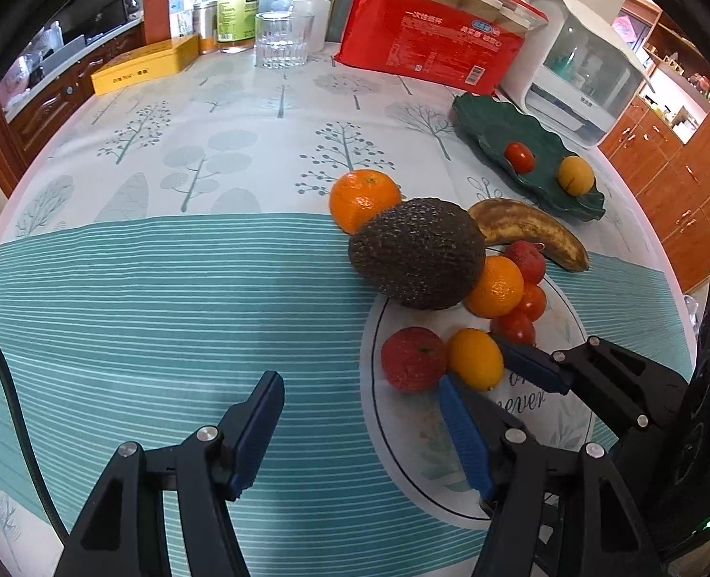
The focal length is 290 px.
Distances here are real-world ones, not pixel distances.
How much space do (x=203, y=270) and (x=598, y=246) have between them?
1.332 feet

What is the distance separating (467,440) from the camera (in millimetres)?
80

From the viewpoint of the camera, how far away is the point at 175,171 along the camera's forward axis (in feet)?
0.64

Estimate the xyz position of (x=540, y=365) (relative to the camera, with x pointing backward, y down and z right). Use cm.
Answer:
(-12.7, 3.9, 9.7)

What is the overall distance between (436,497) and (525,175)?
0.32 metres

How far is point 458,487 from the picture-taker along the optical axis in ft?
0.42

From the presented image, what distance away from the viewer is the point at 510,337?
0.16 meters

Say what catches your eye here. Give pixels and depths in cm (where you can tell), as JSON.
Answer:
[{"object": "yellow tin", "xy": [145, 66]}, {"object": "white appliance", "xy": [578, 66]}, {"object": "mandarin", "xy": [364, 199], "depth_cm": 16.6}, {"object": "red package", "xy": [431, 43]}, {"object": "drinking glass", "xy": [283, 40]}]

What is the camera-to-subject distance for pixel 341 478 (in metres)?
0.12

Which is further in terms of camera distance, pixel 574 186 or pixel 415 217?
pixel 574 186

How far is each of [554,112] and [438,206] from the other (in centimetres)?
54.1

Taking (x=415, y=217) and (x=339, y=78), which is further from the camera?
(x=339, y=78)

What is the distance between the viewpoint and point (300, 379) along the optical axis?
0.14 metres

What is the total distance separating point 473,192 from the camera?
0.797 ft

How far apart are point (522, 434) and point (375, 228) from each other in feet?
0.36

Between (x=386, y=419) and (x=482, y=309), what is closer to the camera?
(x=386, y=419)

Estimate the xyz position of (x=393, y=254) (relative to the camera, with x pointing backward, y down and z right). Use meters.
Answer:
(-0.136, -0.016, 0.018)

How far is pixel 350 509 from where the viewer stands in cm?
11.5
